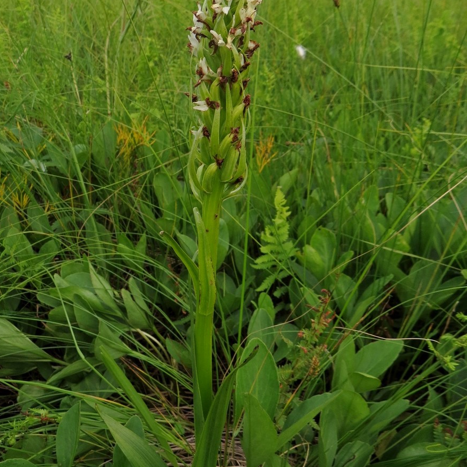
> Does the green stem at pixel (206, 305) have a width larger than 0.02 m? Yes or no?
no
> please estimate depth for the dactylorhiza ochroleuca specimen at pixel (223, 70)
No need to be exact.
0.29 m
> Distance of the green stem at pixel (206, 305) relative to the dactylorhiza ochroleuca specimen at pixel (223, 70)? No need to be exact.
0.12 m
